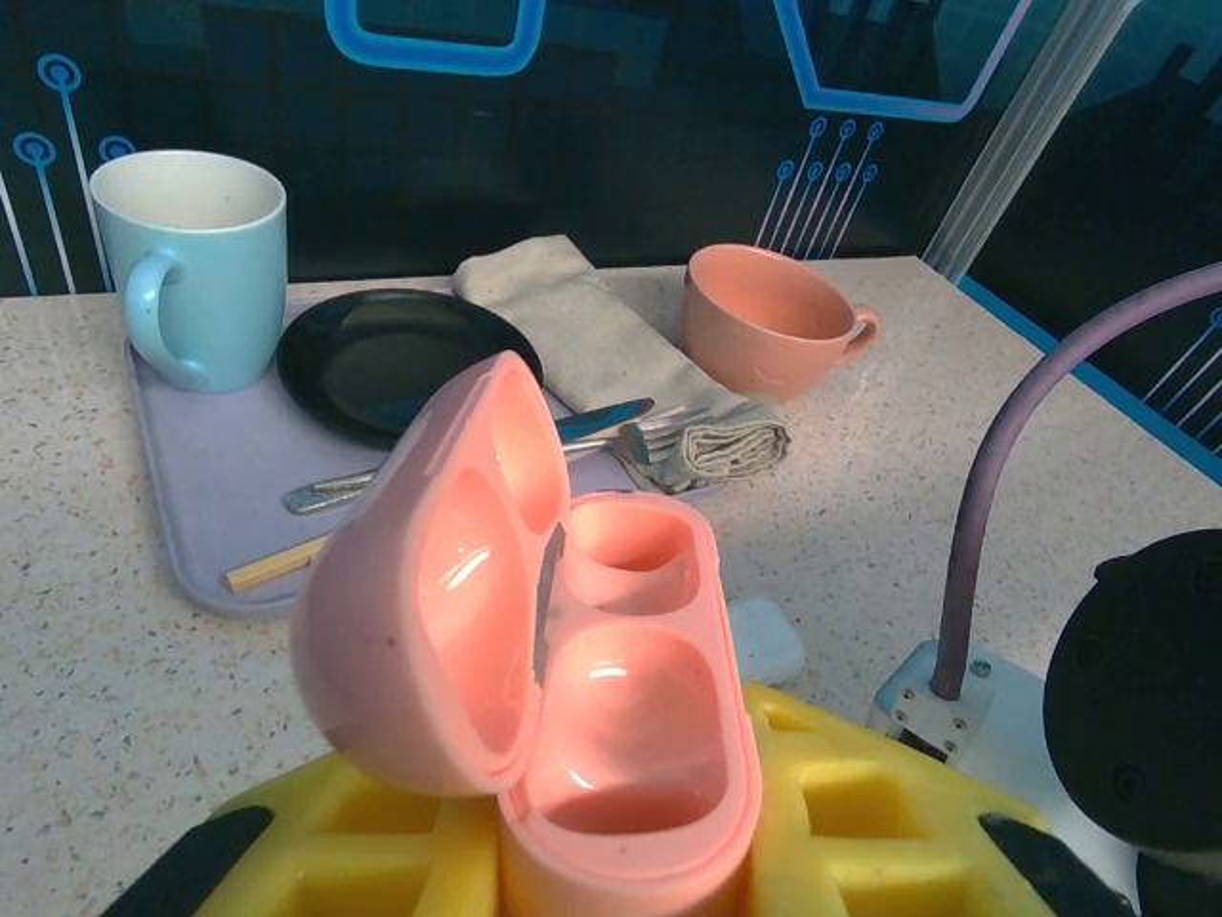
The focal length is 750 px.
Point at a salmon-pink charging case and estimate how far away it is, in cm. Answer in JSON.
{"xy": [510, 639], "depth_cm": 6.8}
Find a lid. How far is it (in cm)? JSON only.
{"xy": [417, 621], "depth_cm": 5.3}
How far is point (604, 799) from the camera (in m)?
0.07
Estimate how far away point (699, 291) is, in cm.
46.5
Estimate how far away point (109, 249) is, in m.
0.34
